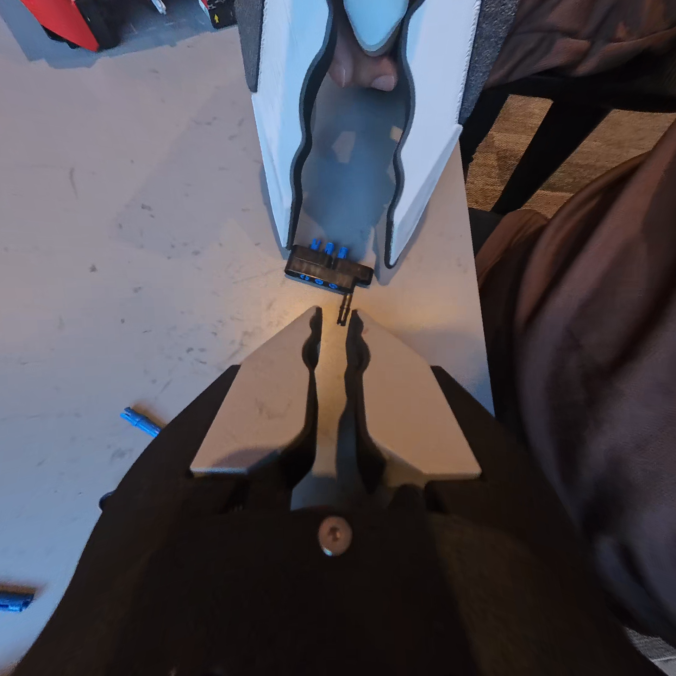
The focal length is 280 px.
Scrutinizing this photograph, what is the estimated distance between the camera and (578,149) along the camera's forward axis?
1.13 m

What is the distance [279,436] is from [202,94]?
21.9 centimetres

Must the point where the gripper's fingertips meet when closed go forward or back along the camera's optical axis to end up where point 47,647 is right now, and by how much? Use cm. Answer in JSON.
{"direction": "back", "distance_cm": 11.1}

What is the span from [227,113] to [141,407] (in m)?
0.18

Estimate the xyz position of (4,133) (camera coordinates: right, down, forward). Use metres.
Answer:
(-0.183, -0.112, 0.155)

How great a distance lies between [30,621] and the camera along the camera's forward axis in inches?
4.39

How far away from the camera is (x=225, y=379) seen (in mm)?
89

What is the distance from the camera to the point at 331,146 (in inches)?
7.15

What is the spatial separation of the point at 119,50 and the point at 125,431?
0.759 ft

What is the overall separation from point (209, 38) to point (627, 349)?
0.32 m

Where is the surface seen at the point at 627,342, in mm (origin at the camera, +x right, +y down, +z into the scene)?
(153, 2, 150)

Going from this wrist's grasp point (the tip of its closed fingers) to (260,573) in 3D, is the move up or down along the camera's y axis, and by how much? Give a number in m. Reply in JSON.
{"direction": "down", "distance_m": 0.053}

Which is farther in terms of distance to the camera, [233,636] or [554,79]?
[554,79]

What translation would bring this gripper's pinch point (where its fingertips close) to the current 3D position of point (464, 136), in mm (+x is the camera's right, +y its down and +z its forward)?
(378, -583, 691)

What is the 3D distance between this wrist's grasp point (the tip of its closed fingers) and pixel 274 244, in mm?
53

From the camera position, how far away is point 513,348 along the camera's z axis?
0.20 meters

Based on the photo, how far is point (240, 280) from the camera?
0.507 feet

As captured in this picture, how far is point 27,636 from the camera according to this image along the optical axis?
0.362ft

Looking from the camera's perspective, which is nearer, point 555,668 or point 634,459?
point 555,668

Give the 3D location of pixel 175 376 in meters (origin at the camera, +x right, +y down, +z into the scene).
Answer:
(-0.079, 0.019, 0.139)

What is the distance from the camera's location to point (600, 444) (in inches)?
6.02

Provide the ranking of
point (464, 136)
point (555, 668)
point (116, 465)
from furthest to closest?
point (464, 136) → point (116, 465) → point (555, 668)

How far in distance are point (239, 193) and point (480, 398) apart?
0.591 feet

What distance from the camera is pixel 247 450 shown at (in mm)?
68

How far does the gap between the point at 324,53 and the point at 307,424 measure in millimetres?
139

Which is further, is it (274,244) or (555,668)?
(274,244)

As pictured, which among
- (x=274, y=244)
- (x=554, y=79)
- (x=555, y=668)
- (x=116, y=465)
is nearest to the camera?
(x=555, y=668)
